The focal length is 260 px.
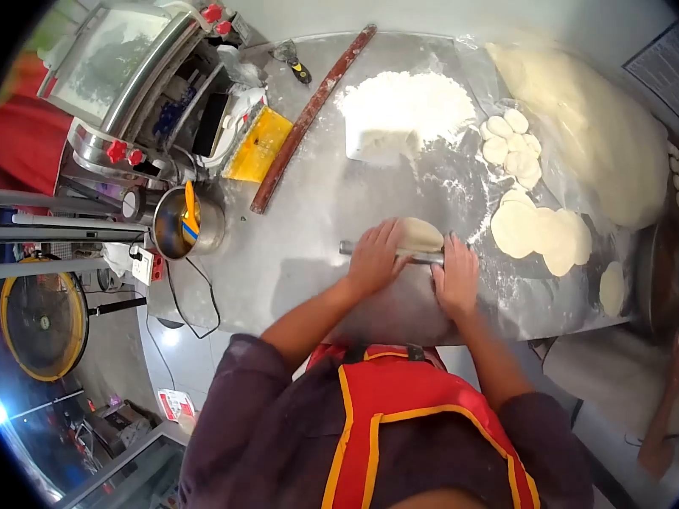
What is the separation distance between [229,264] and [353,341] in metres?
0.324

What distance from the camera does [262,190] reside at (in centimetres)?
52.3

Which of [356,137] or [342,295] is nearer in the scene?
[342,295]

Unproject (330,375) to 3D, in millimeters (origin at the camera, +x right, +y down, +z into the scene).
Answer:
(-13, 147, 294)

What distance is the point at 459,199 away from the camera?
1.600 ft

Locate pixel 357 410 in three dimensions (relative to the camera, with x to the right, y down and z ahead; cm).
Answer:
(1.5, 14.7, 21.3)

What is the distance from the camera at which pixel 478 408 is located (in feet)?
0.647

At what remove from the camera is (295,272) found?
20.67 inches

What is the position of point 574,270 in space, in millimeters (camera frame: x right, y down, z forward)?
(567, 37, 439)

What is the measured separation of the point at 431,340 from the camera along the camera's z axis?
0.518m

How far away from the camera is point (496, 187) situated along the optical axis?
18.92 inches

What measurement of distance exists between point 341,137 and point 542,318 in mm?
619

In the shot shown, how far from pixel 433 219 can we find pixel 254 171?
1.278 ft

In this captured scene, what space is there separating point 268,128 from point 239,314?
1.401 ft

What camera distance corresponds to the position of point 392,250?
451mm

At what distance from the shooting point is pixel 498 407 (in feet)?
0.965

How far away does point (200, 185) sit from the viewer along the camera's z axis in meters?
0.545

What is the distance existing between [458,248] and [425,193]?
13.0 centimetres

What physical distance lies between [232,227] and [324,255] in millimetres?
228

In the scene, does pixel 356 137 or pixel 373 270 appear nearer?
pixel 373 270
